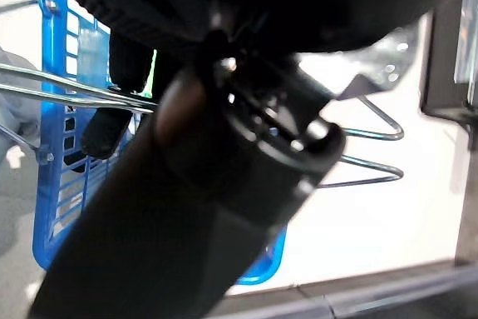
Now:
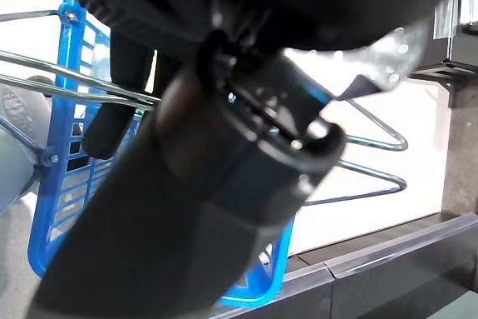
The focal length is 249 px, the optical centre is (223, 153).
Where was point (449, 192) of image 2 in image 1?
[464, 239]
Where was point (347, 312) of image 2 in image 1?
out of view
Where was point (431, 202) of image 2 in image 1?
[444, 247]
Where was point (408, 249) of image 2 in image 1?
[416, 294]
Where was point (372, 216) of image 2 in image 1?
[381, 254]
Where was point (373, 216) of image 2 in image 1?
[381, 254]
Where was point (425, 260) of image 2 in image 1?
[434, 308]
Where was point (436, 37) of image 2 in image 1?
[456, 76]
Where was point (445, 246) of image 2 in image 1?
[457, 296]
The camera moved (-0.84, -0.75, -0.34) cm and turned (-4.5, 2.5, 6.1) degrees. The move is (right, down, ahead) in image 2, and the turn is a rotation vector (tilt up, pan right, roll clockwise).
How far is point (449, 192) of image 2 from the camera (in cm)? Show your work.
Same point in image 1: (464, 239)
Lens distortion: small
Without the rotation = (464, 239) rotated by (4.5, -2.5, -6.1) degrees = (446, 191)
Shift in x = 446 - 449 = -3 px, too small to triangulate
Depth by eye ≈ 106.2 cm
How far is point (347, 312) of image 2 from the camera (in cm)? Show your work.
Same point in image 1: out of view, so can't triangulate
Depth by eye ≈ 65.7 cm
